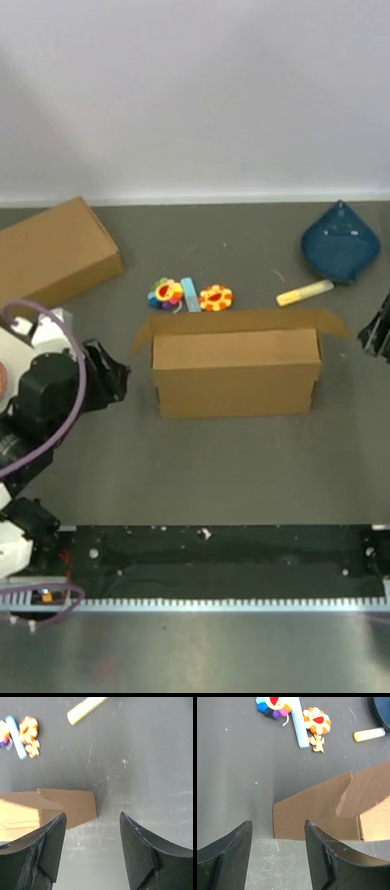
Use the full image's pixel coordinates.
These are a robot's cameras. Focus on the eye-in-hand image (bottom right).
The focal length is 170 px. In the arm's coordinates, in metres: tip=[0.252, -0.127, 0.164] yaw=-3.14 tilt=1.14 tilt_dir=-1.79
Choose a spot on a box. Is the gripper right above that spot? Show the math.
Box: at (316, 813)
Going straight down, the gripper lands at: (240, 832)
Error right in the image: about 0.061 m
Error up in the image: about 0.018 m
Image right, in the arm's axes = (cos(yaw), sin(yaw)) = (cos(-3.14), sin(-3.14)) = (-1.000, -0.002)
Image up, in the arm's axes = (-sin(yaw), cos(yaw)) = (0.002, -1.000)
Move = error right * image right + error up * image up = 0.061 * (-1.000, -0.002) + 0.018 * (0.002, -1.000) = (-0.061, -0.018) m
New position = tip + move = (0.252, -0.127) + (-0.061, -0.018) = (0.191, -0.145) m
Length of the move = sqrt((-0.061)^2 + (-0.018)^2) = 0.064 m
Lined up (within 0.02 m)? 0.064 >= 0.02, so no
